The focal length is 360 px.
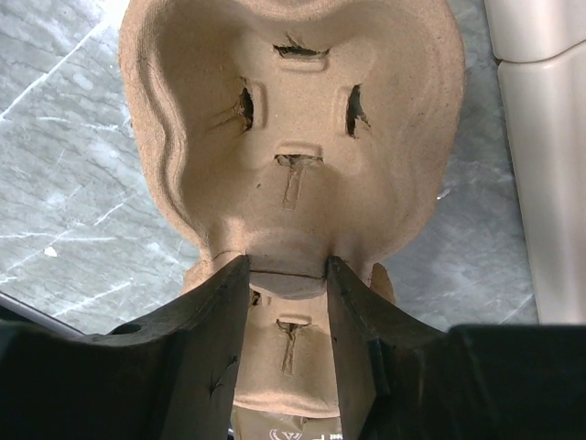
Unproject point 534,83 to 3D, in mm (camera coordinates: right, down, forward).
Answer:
(91, -52, 138)

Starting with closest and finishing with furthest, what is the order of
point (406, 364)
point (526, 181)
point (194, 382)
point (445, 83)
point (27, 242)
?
point (406, 364)
point (194, 382)
point (445, 83)
point (526, 181)
point (27, 242)

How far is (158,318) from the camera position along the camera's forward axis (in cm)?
8.1

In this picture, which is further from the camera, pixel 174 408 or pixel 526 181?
pixel 526 181

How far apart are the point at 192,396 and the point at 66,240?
0.223 m

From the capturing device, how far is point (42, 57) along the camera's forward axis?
17.9 centimetres

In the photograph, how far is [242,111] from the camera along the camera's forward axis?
14.9 cm

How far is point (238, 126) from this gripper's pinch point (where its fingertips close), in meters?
0.061

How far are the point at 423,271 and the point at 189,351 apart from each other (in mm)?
185

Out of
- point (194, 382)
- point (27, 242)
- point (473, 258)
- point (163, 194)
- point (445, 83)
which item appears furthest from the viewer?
point (27, 242)

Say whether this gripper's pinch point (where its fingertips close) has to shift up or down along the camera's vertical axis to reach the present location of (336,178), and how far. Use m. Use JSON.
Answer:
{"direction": "up", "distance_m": 0.036}

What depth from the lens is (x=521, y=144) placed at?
0.522 feet

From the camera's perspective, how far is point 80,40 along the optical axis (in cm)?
17.3

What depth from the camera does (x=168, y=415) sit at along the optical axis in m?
0.065

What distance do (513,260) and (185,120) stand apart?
0.200m

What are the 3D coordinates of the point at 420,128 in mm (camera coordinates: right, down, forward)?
(37, -27, 109)

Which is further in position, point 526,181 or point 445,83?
point 526,181

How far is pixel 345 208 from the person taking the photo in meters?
0.147

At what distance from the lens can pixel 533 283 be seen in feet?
0.716

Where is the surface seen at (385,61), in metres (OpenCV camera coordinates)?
(0.030, -0.055, 0.126)

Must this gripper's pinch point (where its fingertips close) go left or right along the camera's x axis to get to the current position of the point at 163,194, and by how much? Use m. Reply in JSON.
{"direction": "left", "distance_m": 0.044}

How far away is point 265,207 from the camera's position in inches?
5.75

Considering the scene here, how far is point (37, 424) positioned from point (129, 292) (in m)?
0.255

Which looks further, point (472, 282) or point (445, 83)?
point (472, 282)

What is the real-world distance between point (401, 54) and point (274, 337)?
16.9cm

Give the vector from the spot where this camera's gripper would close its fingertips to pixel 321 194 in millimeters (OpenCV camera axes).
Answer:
(14, -28, 1)
